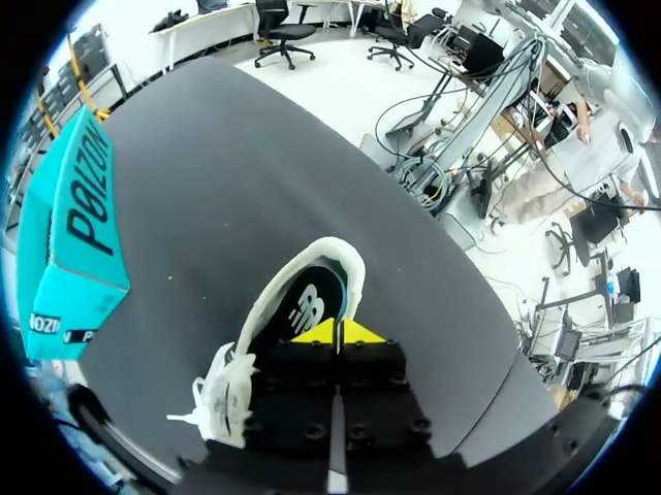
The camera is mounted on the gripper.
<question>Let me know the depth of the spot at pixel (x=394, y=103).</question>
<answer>1.60 metres</answer>
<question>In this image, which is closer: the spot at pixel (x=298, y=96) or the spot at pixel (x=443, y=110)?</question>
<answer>The spot at pixel (x=298, y=96)</answer>
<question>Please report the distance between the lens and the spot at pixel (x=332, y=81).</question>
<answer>1.57 metres</answer>
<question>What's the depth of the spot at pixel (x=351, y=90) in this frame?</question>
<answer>1.56 metres</answer>
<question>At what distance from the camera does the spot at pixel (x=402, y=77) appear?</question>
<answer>1.86 metres</answer>
